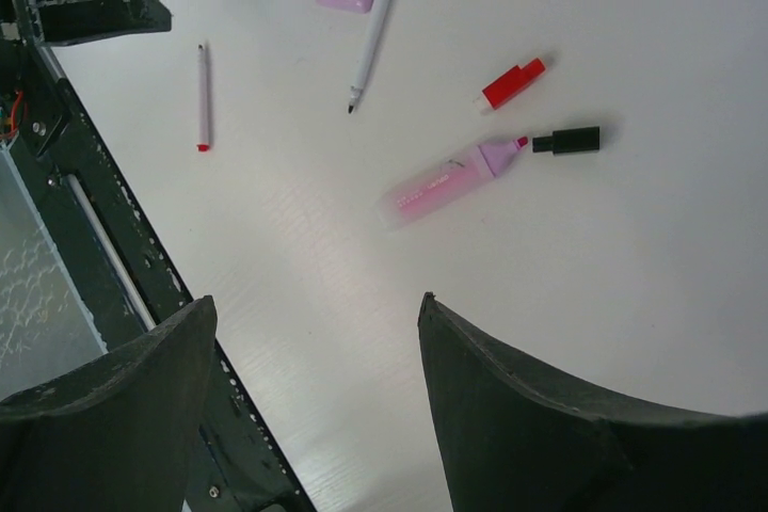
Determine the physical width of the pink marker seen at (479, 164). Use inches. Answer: Roughly 0.9 inches.
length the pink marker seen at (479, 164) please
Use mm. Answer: That's around 100 millimetres.
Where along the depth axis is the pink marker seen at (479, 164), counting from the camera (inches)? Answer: It's 10.7 inches away.
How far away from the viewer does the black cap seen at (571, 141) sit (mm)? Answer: The black cap seen at (571, 141) sits about 250 millimetres away.
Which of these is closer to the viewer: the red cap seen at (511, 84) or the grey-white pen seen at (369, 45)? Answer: That would be the red cap.
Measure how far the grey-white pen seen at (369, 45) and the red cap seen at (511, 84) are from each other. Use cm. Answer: Around 9.7 centimetres, point to point.
